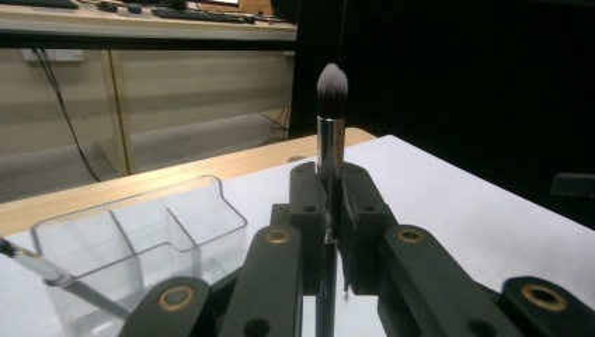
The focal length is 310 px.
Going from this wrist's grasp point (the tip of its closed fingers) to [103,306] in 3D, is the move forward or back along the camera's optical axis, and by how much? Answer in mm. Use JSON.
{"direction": "forward", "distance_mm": 70}

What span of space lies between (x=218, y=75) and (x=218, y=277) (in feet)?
4.875

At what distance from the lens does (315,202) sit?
0.267 ft

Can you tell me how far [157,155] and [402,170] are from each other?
1.531 meters

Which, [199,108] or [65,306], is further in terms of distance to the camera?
[199,108]

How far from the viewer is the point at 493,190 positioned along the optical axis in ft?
1.741

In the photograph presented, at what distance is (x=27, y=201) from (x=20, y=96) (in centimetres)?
98.3

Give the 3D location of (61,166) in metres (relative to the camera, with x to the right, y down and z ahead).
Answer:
(-1.129, -0.011, 1.438)

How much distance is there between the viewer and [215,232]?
27.4cm

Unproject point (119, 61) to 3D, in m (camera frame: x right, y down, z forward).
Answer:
(-0.736, -0.445, 1.249)

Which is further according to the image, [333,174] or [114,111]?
[114,111]

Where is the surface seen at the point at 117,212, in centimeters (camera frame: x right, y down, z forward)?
(-13.7, 3.3, 22.9)

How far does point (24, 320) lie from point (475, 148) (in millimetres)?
1168

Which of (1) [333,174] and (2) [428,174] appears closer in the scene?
(1) [333,174]

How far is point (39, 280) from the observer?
0.267 meters

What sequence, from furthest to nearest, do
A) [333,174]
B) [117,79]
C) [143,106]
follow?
1. [143,106]
2. [117,79]
3. [333,174]

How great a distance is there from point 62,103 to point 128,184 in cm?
100.7

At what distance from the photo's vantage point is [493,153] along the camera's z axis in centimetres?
100.1

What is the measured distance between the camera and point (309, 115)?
5.152 feet

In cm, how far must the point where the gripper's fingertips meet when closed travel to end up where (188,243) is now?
15.6

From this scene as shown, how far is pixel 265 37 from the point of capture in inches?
61.87

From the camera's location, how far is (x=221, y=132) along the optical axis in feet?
6.745

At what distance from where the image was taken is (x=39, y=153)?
1442 millimetres

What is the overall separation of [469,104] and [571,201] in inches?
15.93

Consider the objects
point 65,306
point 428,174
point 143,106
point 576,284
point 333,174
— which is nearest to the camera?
point 333,174

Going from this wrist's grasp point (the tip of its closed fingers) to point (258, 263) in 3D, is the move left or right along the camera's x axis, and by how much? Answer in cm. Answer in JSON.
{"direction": "left", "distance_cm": 1.7}

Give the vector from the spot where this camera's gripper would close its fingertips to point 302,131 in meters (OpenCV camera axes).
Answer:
(0.012, -0.204, 1.493)
